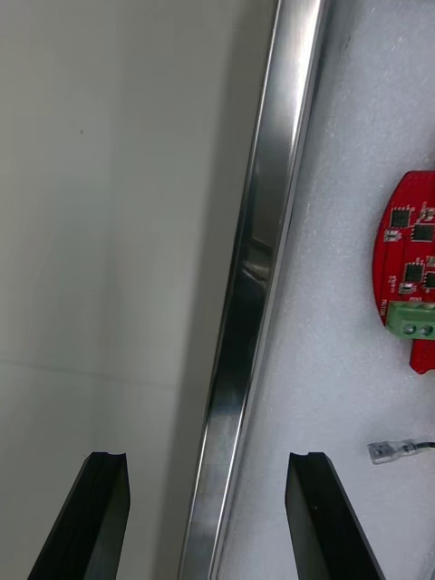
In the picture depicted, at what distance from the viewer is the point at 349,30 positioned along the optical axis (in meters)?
0.10

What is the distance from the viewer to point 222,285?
0.13 meters

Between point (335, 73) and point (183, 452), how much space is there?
0.15 meters

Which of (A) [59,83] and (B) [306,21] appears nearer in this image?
(B) [306,21]

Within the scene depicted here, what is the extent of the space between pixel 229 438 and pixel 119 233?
0.251 ft

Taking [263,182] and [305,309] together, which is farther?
[305,309]

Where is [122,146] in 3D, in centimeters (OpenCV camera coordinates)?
(-2.8, -4.7, 11.6)

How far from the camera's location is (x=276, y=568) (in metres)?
0.16

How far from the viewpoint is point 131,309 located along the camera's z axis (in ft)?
0.43

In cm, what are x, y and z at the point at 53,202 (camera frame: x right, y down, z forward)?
(-5.4, -3.0, 12.3)

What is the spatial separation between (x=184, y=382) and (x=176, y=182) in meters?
0.07

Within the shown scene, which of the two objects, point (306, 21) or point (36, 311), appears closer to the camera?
point (306, 21)

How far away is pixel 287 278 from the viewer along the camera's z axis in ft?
0.41

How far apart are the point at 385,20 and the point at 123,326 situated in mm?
127

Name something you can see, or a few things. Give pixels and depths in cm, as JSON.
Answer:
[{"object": "metal tray", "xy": [253, 272], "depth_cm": 9.8}]

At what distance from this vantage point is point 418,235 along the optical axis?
4.50 inches

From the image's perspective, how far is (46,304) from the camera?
0.436 ft

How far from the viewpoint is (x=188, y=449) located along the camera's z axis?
0.15 m
